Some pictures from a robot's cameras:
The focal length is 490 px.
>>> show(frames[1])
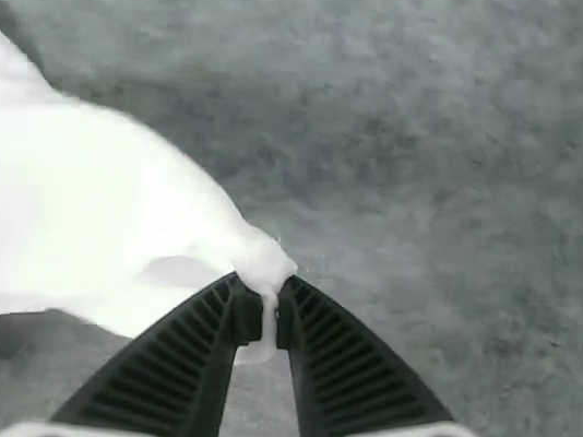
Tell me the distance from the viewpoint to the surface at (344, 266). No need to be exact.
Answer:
21 centimeters
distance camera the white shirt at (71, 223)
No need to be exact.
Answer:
17 centimeters
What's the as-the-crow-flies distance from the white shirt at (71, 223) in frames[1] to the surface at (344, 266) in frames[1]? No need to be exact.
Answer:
11 centimeters
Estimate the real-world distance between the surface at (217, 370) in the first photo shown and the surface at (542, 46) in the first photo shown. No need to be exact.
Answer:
18 centimeters
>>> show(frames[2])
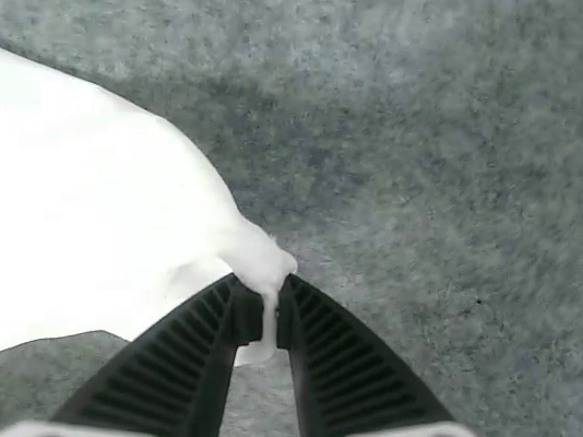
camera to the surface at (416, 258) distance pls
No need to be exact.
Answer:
19 centimeters
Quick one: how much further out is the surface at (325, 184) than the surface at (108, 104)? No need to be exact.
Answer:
3 centimeters
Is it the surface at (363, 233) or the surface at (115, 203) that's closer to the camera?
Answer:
The surface at (115, 203)
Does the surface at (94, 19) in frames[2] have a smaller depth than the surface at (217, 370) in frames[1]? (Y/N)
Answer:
N
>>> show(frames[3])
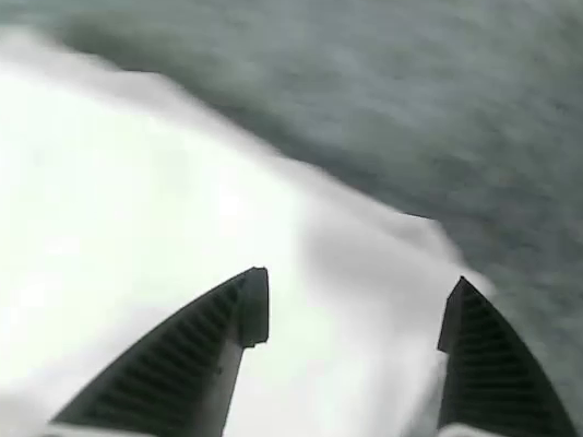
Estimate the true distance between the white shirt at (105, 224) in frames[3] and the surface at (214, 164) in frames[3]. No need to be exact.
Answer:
4 centimeters
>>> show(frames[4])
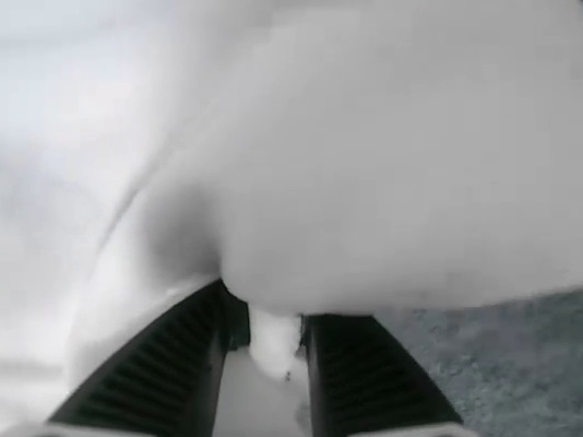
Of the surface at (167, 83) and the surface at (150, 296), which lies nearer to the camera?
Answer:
The surface at (167, 83)
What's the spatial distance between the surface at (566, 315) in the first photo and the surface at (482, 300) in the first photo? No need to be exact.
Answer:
4 centimeters
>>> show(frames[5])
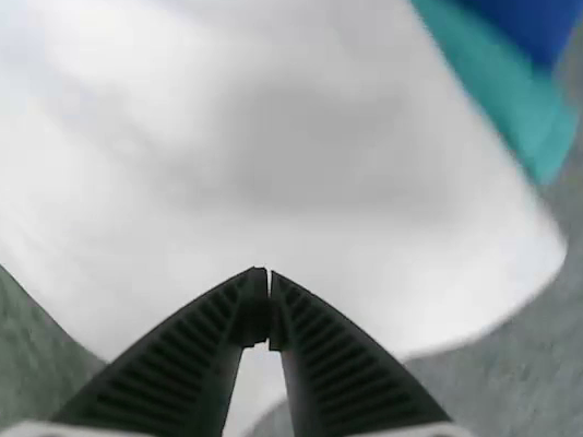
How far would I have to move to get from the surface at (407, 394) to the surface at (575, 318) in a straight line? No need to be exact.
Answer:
21 centimeters
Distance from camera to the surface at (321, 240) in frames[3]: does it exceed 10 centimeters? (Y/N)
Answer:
Y
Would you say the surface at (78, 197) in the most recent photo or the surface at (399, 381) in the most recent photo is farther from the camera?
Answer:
The surface at (78, 197) in the most recent photo
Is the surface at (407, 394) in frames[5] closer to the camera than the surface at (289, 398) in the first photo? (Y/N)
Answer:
Y
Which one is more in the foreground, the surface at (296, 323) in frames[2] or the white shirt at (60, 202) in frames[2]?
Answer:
The surface at (296, 323) in frames[2]
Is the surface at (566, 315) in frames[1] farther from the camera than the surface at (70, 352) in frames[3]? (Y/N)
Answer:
Y
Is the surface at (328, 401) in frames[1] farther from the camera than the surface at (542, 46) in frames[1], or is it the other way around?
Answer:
The surface at (542, 46) in frames[1]
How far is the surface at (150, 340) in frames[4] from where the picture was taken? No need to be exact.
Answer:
10 centimeters
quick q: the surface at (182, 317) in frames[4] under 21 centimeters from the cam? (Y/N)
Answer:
Y
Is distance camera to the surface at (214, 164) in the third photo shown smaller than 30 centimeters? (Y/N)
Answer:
Y
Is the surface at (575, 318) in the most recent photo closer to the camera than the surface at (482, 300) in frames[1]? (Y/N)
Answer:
N
